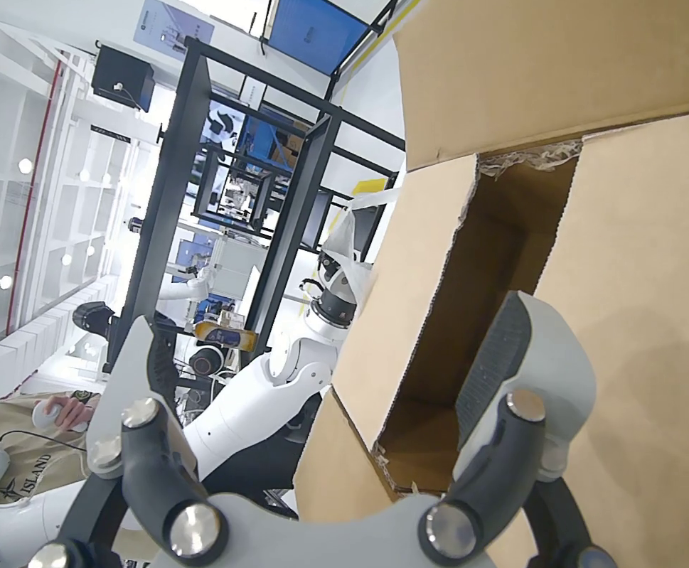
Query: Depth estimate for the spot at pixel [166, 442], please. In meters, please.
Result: 0.072
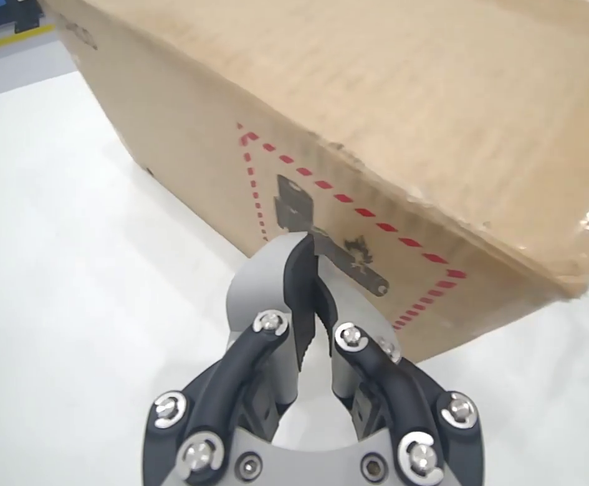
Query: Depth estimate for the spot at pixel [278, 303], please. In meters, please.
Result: 0.092
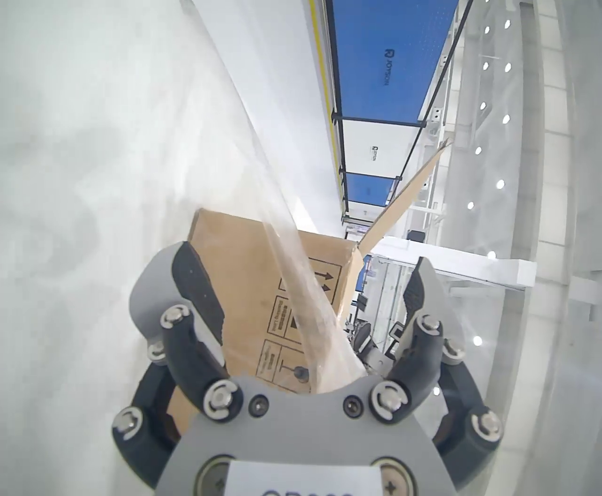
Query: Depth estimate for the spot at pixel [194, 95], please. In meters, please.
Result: 0.186
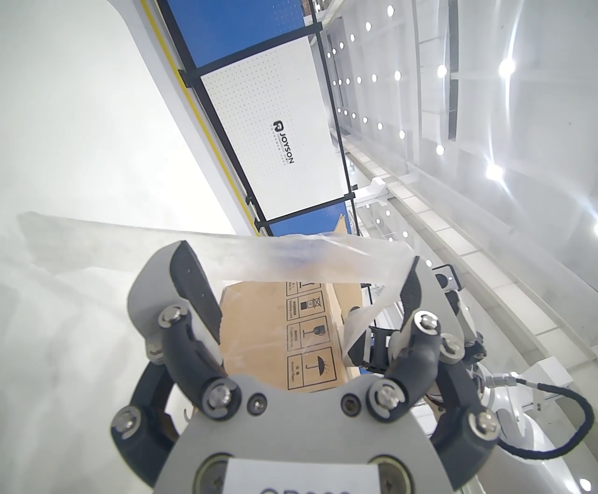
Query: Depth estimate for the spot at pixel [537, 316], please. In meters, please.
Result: 4.400
